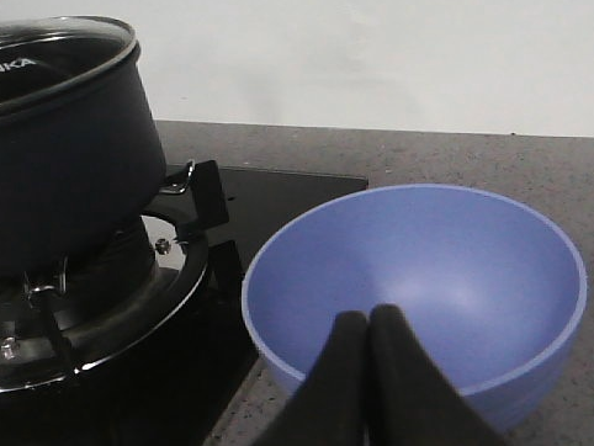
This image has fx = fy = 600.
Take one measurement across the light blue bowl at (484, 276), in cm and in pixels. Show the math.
Physical size: about 14.5 cm
Opposite edges: (250, 267), (577, 326)
Size in the image = sqrt((577 - 250)^2 + (326 - 267)^2) = 332 px
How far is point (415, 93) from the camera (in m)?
0.548
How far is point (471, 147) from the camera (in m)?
0.521
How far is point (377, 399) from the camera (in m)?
0.088
